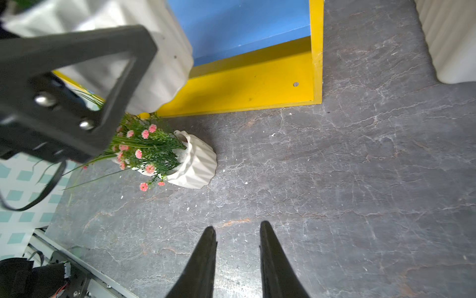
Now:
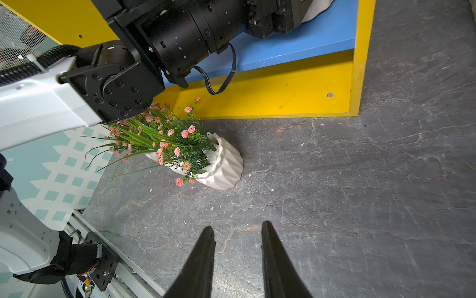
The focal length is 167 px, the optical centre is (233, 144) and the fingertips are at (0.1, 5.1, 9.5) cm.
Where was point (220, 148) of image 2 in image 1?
[189, 145]
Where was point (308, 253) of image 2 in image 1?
[282, 241]
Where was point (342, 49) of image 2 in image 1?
[299, 37]
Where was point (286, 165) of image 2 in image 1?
[259, 157]
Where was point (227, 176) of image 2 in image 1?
[200, 174]
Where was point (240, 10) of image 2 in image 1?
out of view
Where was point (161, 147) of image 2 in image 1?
[120, 150]
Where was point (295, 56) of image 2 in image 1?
[256, 46]
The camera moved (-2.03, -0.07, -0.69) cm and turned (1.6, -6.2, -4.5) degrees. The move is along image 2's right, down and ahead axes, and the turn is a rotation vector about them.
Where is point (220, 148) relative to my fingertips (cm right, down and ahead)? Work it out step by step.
Match in image 1: (189, 145)
Lens distortion: small
Corrected for the turn = (189, 145) rotated by (-1.6, 6.2, 4.5) degrees = (208, 147)
Disparity in x = 208 - 220 = -12 px
Pixels from centre = 208 - 233 = -25 px
Depth = (focal length * move right - pixels from centre * move ahead) / disparity = (167 * (-2.03) - (-25) * (-0.69)) / (-12) = (-339.01 - 17.25) / (-12) = -356.26 / (-12) = 29.7 cm
Right of the camera = (x - centre x) * depth / focal length = (220 - 233) * 29.7 / 167 = -2.3 cm
Down from the camera = (y - centre y) * depth / focal length = (148 - 144) * 29.7 / 167 = 0.7 cm
From the fingertips = (right, down, depth) - fingertips = (-2.3, 0.7, 29.7) - (0.1, 5.1, 9.5) = (-2.4, -4.4, 20.2) cm
Would closing now pinch that exact spot? no
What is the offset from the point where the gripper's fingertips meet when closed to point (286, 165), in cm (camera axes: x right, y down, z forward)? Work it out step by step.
Match in image 1: (259, 157)
Lens distortion: small
Corrected for the turn = (259, 157) rotated by (-1.6, 6.2, 4.5) degrees = (277, 165)
Disparity in x = 277 - 286 = -9 px, too small to triangulate
Depth by eye: about 30.3 cm
Right of the camera: about 9.6 cm
Down from the camera: about 3.6 cm
From the fingertips = (right, down, depth) - fingertips = (9.6, 3.6, 30.3) - (0.1, 5.1, 9.5) = (9.5, -1.5, 20.8) cm
Would closing now pinch that exact spot? no
